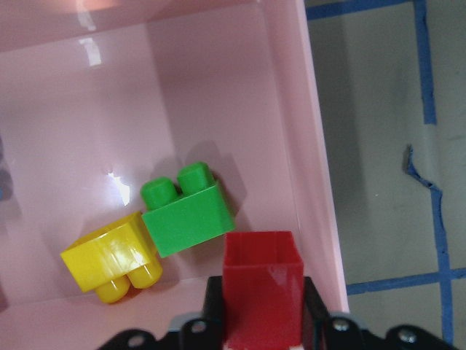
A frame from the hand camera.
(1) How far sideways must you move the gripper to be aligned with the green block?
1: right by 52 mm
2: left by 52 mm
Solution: 2
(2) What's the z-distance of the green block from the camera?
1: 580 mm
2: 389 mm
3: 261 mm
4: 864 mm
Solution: 3
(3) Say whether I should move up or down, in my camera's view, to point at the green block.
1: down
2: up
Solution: 2
